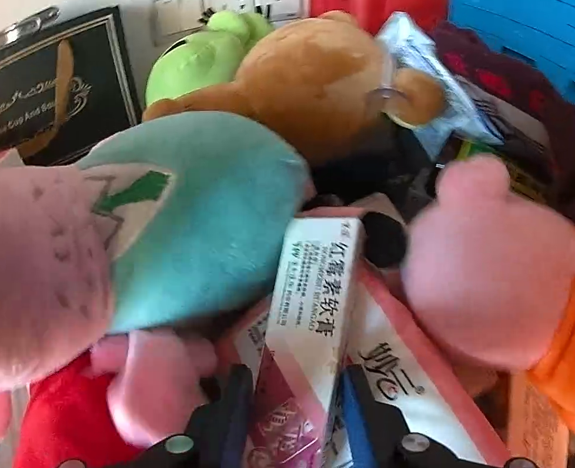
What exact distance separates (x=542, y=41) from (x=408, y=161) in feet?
0.99

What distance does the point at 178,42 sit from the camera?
33.7cm

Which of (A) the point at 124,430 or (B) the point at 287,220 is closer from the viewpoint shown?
(A) the point at 124,430

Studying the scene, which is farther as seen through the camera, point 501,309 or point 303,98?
point 303,98

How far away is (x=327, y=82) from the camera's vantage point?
198mm

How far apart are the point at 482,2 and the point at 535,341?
50.8 cm

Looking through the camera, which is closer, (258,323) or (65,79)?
(258,323)

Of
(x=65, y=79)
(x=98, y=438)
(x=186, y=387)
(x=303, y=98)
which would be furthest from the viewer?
(x=65, y=79)

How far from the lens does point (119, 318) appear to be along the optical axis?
10.9 cm

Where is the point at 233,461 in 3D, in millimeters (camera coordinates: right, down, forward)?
(-14, 56, 77)

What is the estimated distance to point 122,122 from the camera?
1.318 feet

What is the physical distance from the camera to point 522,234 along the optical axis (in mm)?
112

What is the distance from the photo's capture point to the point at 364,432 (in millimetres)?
78

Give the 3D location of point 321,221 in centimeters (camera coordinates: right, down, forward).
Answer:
(1.2, -0.5, 13.2)

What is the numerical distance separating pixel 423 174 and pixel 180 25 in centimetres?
41.7

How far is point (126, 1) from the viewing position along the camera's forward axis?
1.302ft

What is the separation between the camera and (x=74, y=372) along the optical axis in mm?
108

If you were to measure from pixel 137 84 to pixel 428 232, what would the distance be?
49.6 cm

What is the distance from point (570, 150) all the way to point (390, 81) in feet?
0.36

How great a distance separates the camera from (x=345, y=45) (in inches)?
7.73

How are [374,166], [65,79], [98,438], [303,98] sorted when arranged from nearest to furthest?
[98,438] → [303,98] → [374,166] → [65,79]

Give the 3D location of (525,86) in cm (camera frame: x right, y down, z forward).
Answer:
(11.7, -7.8, 14.2)

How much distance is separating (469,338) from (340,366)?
0.04m
